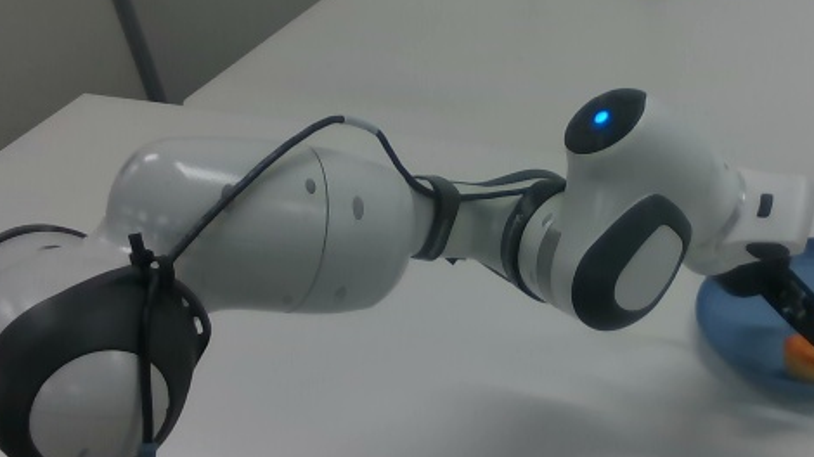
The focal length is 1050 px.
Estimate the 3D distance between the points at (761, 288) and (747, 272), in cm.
2.6
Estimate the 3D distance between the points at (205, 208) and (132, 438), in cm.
13.3
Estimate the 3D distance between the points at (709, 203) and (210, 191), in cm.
39.2
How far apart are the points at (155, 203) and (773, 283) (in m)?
0.523
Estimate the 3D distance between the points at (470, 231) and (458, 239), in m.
0.013
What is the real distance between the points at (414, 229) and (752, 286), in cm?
34.2
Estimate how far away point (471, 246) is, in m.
0.848
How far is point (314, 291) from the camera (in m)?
0.641
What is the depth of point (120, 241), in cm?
59.9
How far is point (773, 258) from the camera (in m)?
0.880
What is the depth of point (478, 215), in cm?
84.2
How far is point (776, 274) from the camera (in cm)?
88.8
